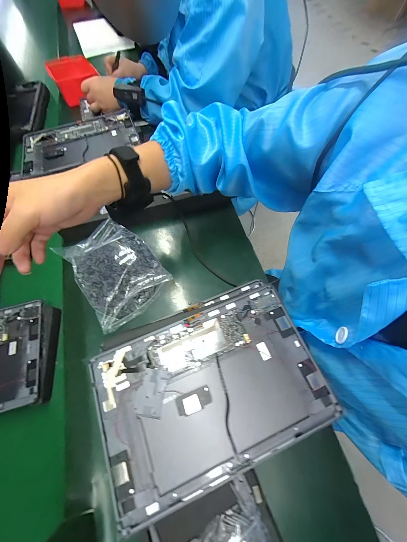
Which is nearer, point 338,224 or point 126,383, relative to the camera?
point 338,224

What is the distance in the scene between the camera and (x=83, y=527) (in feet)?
0.833

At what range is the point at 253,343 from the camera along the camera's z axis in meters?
0.254

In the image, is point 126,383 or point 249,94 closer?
point 126,383

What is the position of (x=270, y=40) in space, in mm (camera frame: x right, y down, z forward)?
(147, -502, 434)

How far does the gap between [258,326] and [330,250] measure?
0.125 meters

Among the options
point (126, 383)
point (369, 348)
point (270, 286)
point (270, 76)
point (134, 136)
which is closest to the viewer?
point (369, 348)

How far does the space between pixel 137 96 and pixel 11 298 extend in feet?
1.664

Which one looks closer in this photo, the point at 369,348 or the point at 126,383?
the point at 369,348

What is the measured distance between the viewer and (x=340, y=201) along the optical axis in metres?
0.204

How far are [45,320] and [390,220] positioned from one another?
485 millimetres

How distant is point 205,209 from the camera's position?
45.7 centimetres

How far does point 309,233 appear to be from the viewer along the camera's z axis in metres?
0.252

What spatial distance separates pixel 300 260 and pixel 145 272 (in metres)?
0.273

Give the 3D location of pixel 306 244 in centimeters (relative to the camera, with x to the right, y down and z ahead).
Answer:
(13.4, -3.5, 26.0)

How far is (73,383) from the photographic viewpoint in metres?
0.334

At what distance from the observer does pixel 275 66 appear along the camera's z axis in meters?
0.487

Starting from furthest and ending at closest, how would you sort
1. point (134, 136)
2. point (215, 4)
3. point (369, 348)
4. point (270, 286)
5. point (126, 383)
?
point (134, 136) → point (215, 4) → point (270, 286) → point (126, 383) → point (369, 348)

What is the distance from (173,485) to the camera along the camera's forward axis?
20.3 centimetres

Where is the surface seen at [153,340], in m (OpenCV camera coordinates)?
(-0.065, 0.089, 0.255)

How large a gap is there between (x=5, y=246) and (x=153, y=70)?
2.284ft

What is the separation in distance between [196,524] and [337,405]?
23.8 centimetres

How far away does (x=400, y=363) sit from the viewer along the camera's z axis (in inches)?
6.40
